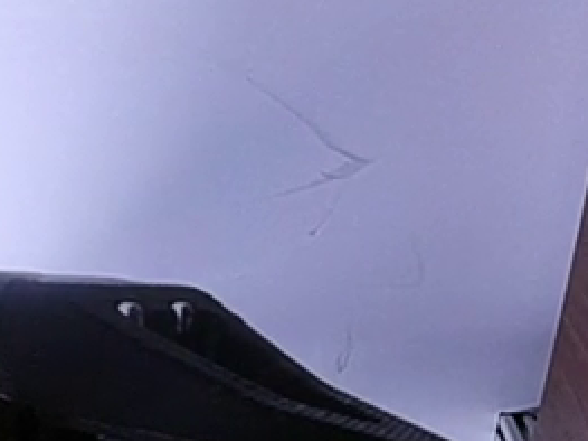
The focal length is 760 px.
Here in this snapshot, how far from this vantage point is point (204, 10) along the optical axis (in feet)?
1.600

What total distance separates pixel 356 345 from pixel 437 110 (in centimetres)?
18.9

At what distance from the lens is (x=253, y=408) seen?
0.396 ft

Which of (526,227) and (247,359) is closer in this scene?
(247,359)

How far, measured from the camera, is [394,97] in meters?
0.502

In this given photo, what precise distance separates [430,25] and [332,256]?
177mm

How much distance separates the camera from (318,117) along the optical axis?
51.0 cm

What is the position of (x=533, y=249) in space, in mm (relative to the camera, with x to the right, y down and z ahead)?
(174, 20, 535)

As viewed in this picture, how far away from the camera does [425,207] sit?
528 mm

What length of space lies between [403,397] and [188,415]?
49.1 centimetres

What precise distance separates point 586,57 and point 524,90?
49 millimetres

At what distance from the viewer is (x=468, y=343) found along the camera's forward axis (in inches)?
22.38

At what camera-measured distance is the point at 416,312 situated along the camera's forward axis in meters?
0.559

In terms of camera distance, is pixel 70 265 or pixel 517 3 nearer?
pixel 517 3

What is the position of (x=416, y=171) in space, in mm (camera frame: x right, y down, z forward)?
(84, -34, 519)

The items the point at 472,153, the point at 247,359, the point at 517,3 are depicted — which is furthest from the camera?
the point at 472,153

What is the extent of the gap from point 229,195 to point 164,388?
41.4 centimetres

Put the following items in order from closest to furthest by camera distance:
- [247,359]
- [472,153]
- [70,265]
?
1. [247,359]
2. [472,153]
3. [70,265]

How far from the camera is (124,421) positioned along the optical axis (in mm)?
120

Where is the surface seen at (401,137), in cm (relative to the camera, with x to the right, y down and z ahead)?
(7.2, -5.6, 51.1)

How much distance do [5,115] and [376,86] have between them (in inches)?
10.26

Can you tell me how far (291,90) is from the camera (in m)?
0.504

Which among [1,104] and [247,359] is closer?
[247,359]
